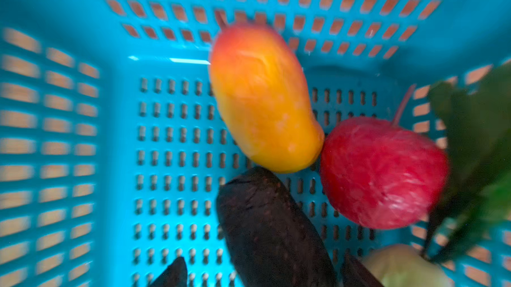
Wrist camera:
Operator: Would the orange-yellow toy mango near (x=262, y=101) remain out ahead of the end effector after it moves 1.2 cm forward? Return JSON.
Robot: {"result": true}
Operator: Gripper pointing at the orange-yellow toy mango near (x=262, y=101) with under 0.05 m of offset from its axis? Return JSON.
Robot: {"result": false}
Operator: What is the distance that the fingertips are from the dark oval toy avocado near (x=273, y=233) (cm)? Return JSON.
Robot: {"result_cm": 1.8}
